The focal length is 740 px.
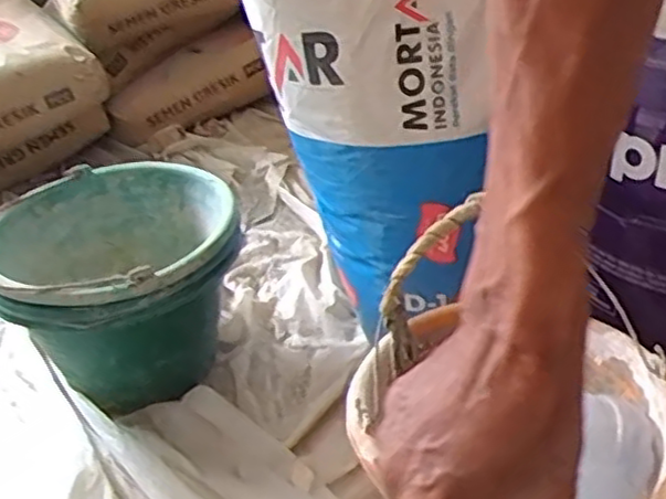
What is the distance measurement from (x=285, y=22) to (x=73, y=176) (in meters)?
0.35

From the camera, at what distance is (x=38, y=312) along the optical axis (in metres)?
0.68

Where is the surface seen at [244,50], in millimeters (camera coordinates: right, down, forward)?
(-171, -385, 1437)

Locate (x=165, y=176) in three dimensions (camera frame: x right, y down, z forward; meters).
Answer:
(-0.198, -0.086, 0.873)

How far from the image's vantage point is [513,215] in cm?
30.4

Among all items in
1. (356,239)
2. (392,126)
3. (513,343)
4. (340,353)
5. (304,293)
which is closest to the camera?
(513,343)

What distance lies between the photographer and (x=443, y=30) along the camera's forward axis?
2.104 ft

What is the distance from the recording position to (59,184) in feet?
2.79

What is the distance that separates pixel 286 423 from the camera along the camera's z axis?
2.621ft

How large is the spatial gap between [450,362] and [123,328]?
0.45 meters

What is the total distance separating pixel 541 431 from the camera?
0.30 metres

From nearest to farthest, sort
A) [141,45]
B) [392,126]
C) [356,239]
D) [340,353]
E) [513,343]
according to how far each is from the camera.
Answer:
1. [513,343]
2. [392,126]
3. [356,239]
4. [340,353]
5. [141,45]

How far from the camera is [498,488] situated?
30.2 cm

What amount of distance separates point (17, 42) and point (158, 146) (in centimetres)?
29.0

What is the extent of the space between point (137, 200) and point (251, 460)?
0.34 metres

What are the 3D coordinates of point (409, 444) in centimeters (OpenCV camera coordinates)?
(3.2, 8.3, 31.7)

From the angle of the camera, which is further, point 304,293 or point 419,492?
point 304,293

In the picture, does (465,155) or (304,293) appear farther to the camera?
(304,293)

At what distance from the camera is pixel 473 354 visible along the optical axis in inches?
12.48

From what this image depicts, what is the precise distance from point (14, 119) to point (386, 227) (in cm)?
79.7

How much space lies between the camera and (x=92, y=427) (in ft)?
2.53

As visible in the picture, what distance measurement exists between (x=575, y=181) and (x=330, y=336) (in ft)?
2.02
